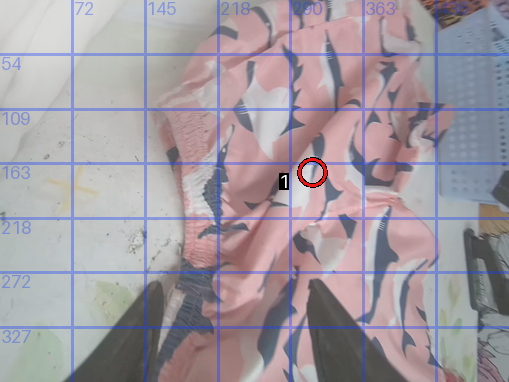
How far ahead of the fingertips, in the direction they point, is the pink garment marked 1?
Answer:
Only counting the approach direction, the pink garment marked 1 is forward of the fingertip plane by 14.4 cm.
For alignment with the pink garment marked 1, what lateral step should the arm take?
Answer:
With respect to the gripper tips, the lateral displacement of the pink garment marked 1 is 7.6 cm to the right.
